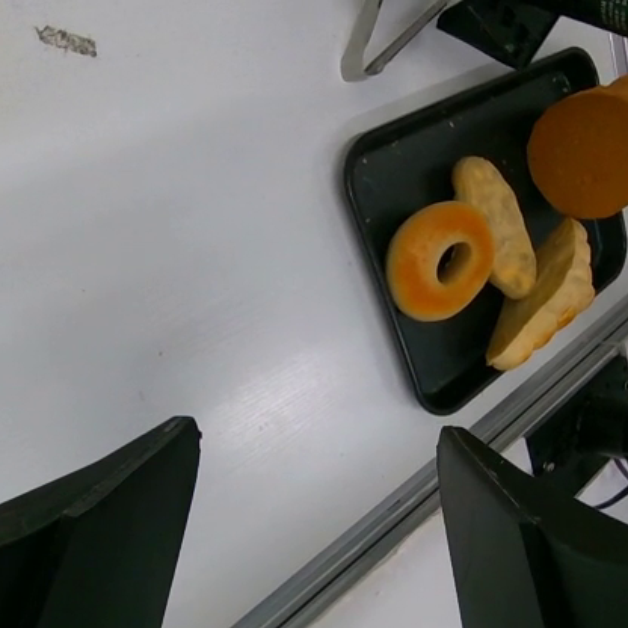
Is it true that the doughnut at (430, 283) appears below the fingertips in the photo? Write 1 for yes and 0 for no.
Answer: 0
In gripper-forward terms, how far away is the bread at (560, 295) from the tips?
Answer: 291 millimetres
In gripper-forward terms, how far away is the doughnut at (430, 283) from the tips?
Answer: 259 millimetres
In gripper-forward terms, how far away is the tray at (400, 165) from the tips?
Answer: 346 millimetres
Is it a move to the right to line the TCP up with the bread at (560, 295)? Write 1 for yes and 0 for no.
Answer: 1
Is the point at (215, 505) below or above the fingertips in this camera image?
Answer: Below
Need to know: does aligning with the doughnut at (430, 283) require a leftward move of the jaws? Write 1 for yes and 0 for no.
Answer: 0
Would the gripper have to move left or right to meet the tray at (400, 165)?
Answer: Right
